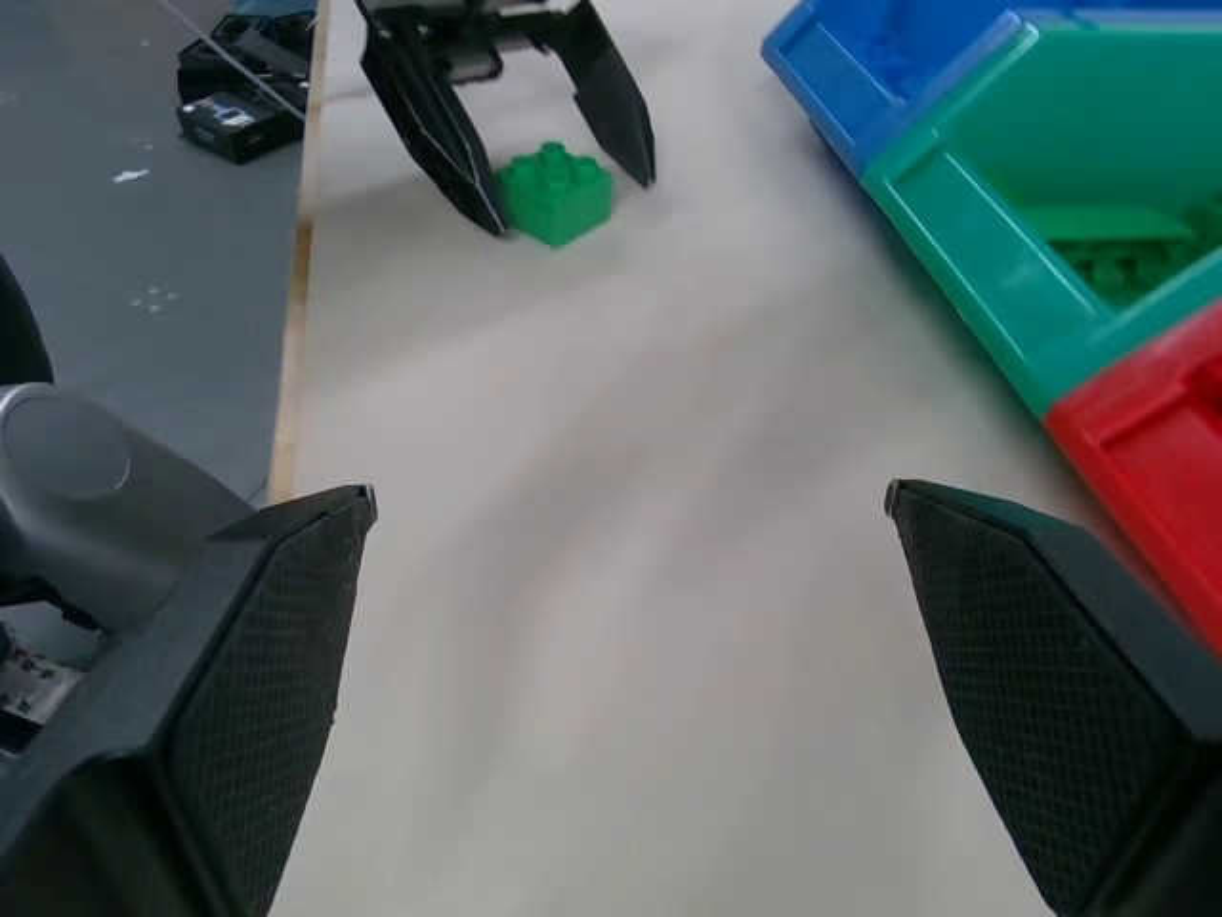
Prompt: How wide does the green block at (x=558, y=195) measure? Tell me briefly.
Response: About 3.8 centimeters, judging by the image.

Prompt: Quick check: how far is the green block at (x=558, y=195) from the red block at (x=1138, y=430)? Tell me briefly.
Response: Roughly 18.9 centimeters in a straight line.

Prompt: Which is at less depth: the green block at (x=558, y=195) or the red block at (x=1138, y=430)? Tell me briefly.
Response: The red block is closest.

